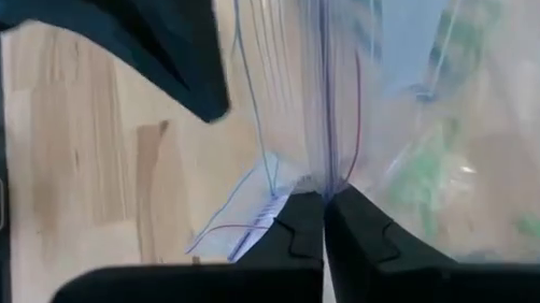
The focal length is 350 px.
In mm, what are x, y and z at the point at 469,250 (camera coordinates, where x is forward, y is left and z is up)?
(250, -149, -74)

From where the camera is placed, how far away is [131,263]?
280 mm

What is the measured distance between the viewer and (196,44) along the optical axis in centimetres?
12.4

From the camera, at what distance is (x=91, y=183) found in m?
0.288

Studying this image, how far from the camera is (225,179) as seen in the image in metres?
0.279

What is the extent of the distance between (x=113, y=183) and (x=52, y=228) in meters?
0.056

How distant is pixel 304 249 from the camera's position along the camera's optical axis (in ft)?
0.206

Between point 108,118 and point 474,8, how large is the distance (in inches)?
13.05

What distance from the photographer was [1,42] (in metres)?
0.322

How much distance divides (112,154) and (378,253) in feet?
0.894

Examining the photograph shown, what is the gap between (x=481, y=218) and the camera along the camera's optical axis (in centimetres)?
25.4

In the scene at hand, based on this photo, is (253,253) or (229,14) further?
(229,14)

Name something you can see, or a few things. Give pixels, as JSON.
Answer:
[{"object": "clear plastic zip bag", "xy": [414, 106]}]

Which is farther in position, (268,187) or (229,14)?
(229,14)

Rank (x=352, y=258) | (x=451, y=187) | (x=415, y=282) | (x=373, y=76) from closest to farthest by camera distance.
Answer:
1. (x=415, y=282)
2. (x=352, y=258)
3. (x=451, y=187)
4. (x=373, y=76)

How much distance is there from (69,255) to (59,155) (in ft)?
0.263

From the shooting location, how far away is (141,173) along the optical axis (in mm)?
286

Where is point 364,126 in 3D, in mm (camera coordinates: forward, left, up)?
(278, -77, 21)
